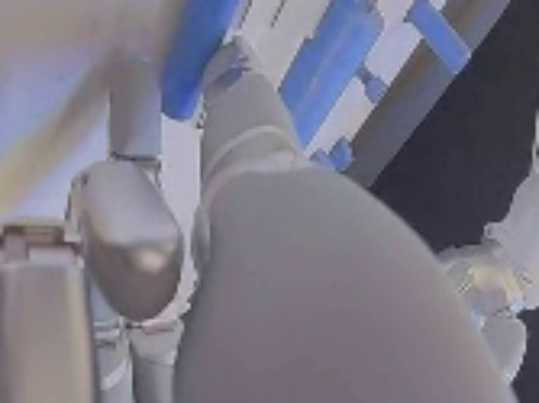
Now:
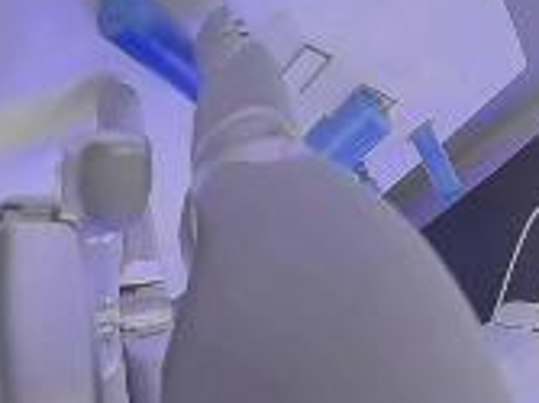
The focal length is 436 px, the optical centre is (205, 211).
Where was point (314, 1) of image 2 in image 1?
out of view
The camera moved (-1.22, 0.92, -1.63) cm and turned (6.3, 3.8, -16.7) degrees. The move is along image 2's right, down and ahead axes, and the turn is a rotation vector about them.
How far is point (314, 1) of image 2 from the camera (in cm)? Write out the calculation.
Match in image 1: out of view, so can't triangulate
Estimated depth ≈ 14.4 cm
